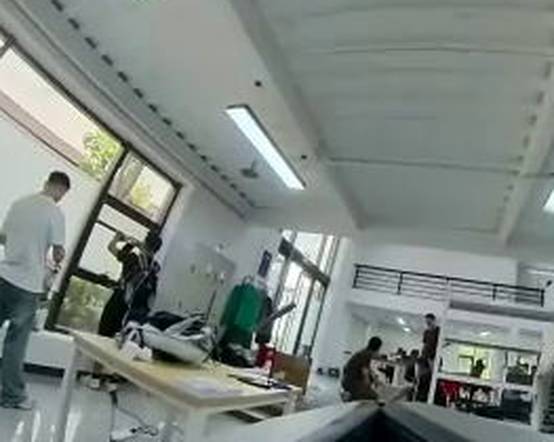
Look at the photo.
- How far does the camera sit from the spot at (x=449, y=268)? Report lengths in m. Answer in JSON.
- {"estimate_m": 4.17}
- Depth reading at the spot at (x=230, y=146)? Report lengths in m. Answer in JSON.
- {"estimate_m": 3.68}
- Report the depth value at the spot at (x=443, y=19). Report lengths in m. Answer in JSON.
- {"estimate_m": 1.48}
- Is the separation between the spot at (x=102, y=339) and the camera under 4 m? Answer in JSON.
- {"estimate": true}
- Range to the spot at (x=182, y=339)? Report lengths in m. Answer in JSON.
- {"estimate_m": 1.66}
